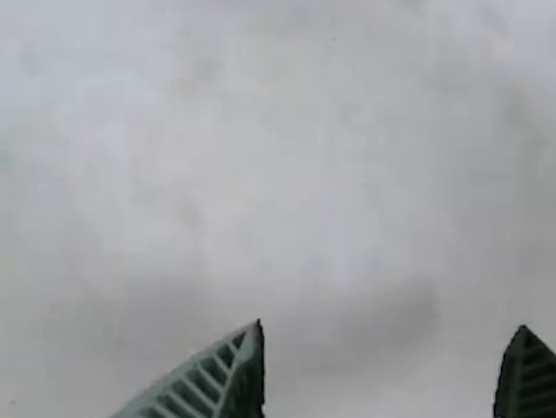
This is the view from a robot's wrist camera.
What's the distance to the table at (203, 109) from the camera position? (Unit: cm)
approximately 16.1 cm
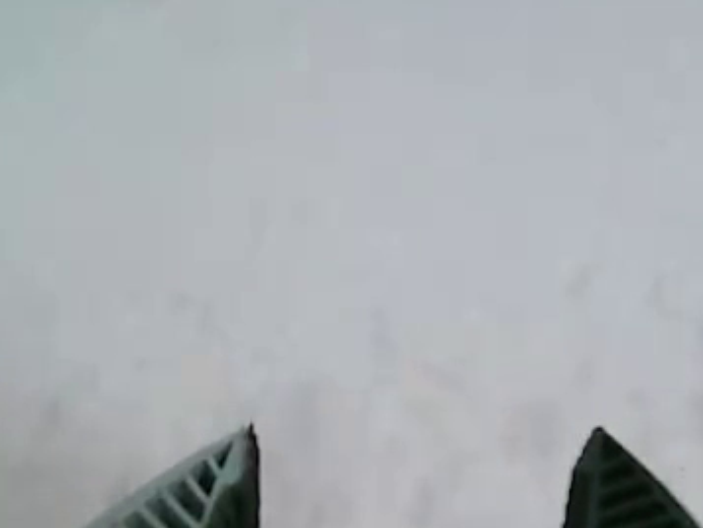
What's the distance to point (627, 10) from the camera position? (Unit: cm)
approximately 33.7 cm
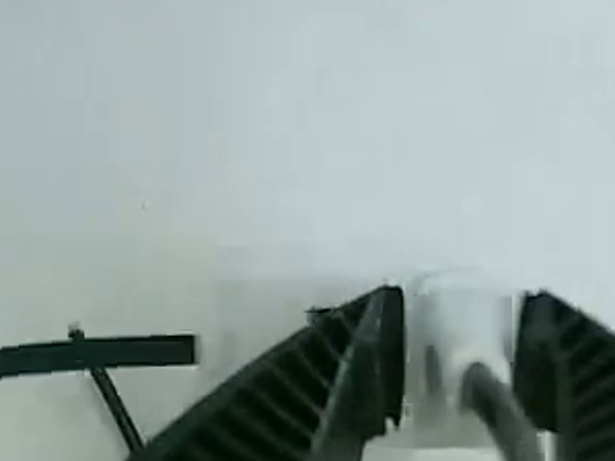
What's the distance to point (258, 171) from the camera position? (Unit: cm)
approximately 25.6 cm
